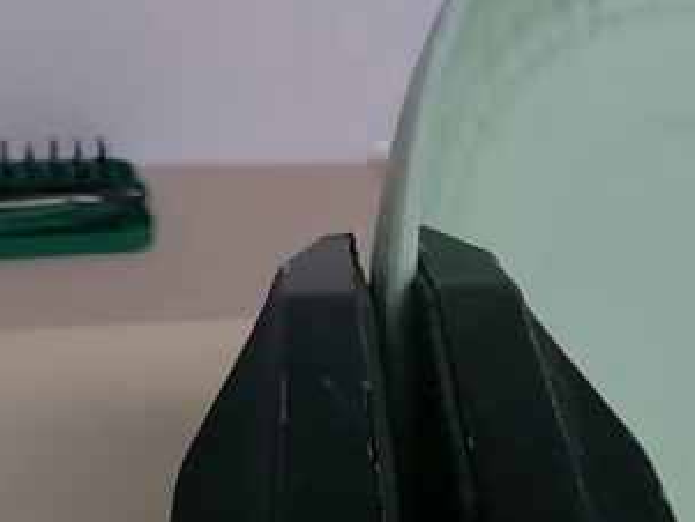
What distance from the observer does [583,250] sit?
13.7 cm

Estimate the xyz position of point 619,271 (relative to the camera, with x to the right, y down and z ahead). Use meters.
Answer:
(0.040, 0.001, 0.139)

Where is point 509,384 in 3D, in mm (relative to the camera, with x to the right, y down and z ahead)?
(12, 9, 71)

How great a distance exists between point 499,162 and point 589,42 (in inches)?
1.27

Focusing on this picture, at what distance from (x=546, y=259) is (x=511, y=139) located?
0.02m

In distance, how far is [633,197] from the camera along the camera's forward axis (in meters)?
0.15

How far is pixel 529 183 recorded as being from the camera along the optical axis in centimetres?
13.4

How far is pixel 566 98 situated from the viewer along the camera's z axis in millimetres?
142

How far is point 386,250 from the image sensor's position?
0.09 meters

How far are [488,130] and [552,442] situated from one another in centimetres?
6.9

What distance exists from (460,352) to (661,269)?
81 millimetres

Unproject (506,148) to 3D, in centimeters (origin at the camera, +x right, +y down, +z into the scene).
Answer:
(2.3, -1.6, 13.2)

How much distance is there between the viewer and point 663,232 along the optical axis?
147mm

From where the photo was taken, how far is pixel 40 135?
65.7 centimetres

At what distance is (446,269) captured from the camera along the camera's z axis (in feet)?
0.27

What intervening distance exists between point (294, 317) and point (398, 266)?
1.5 cm

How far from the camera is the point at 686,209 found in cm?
15.1
